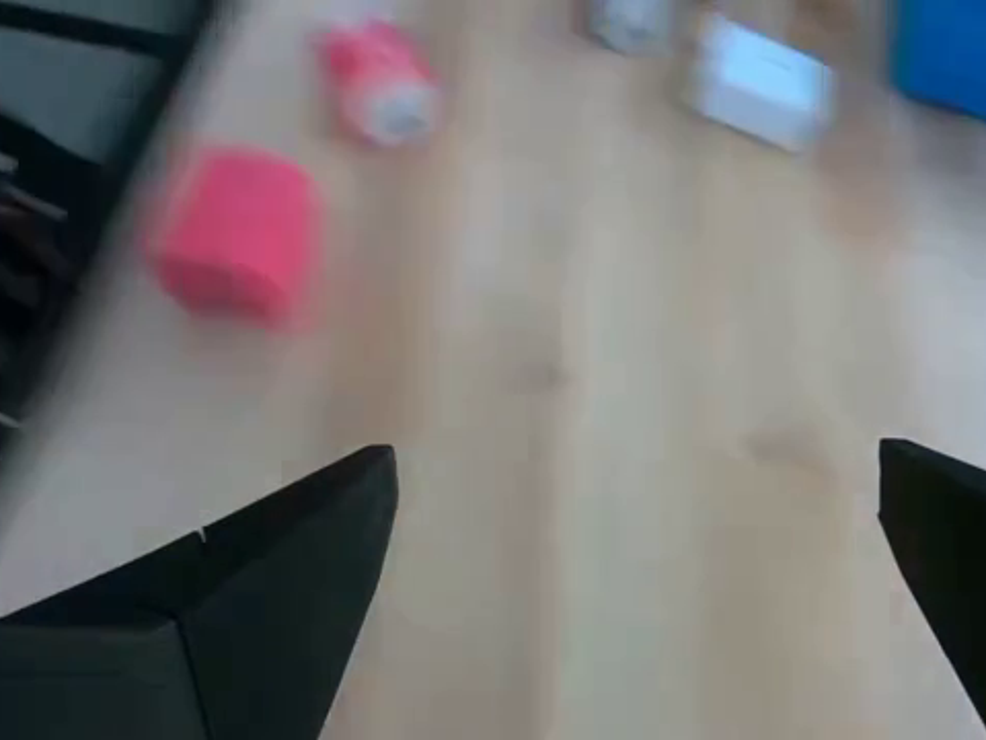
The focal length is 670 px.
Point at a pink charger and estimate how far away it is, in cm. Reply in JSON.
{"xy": [235, 249], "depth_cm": 17.8}
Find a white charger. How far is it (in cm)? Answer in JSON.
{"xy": [761, 83], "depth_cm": 26.1}
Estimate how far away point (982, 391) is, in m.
0.240
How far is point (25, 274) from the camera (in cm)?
16.0
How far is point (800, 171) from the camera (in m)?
0.274
